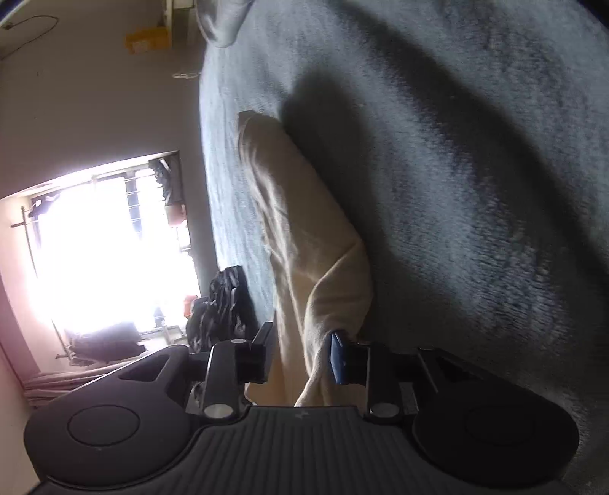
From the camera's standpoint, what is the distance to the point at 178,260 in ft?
8.19

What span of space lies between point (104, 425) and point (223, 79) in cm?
48.3

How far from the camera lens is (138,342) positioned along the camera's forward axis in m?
2.15

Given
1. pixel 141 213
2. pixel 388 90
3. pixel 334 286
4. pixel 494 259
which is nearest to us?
pixel 494 259

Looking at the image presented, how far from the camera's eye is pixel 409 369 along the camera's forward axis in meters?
0.08

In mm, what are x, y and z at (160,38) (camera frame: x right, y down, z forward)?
(-836, -1304, 1103)

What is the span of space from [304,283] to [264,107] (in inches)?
6.51

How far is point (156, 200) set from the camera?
2.24 m

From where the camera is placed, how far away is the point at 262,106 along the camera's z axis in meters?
0.22

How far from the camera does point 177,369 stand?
0.07 m

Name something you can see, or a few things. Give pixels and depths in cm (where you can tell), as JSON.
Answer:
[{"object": "bed", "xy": [476, 160], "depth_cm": 6.4}, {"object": "bright window", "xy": [103, 248]}]

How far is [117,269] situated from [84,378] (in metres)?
1.09

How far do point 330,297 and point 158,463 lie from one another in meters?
0.10

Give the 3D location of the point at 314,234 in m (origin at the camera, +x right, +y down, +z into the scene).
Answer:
(0.005, -0.013, 0.133)

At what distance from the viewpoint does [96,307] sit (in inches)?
88.30

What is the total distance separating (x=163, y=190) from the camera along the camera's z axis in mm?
1853

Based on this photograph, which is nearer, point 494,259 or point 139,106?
point 494,259

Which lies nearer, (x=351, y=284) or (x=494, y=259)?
(x=494, y=259)
